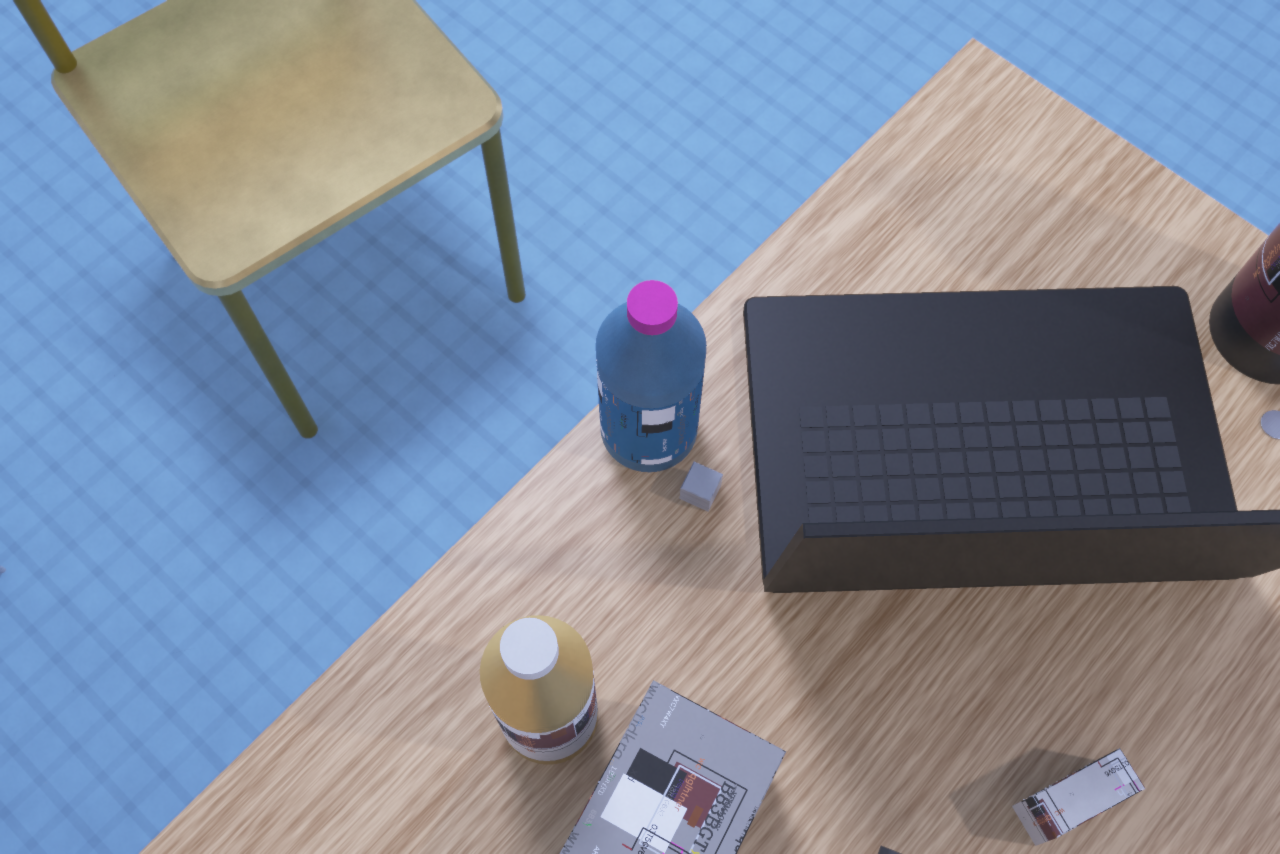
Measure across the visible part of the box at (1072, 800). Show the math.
Real size ≈ 7.4 cm
Endpoints: (1025, 826), (1132, 768)
Apparent size = √((1132 − 1025)² + (826 − 768)²) = 122 px
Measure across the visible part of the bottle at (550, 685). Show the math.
Real size ≈ 5.9 cm
Endpoints: (494, 713), (591, 665)
Apparent size = √((591 − 494)² + (713 − 665)²) = 108 px
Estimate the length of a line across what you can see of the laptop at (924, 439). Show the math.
Real size ≈ 33.0 cm
Endpoints: (753, 445), (1219, 431)
Apparent size = √((1219 − 753)² + (445 − 431)²) = 466 px
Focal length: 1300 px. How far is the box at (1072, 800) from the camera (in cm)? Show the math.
Depth = focal length × real size / apparent size = 1300 × 7.4 / 122 = 78.9 cm
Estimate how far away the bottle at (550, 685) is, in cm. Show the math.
Depth = focal length × real size / apparent size = 1300 × 5.9 / 108 = 71.0 cm
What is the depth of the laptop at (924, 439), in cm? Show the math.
Depth = focal length × real size / apparent size = 1300 × 33.0 / 466 = 92.1 cm
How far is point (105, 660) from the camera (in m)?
1.797
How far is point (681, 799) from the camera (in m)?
0.744
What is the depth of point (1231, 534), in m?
0.707
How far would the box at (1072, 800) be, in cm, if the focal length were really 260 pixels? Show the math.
Depth = focal length × real size / apparent size = 260 × 7.4 / 122 = 15.8 cm
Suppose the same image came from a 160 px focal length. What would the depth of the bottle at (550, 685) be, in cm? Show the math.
Depth = focal length × real size / apparent size = 160 × 5.9 / 108 = 8.7 cm
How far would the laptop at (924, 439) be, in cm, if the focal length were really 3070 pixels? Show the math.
Depth = focal length × real size / apparent size = 3070 × 33.0 / 466 = 217.4 cm
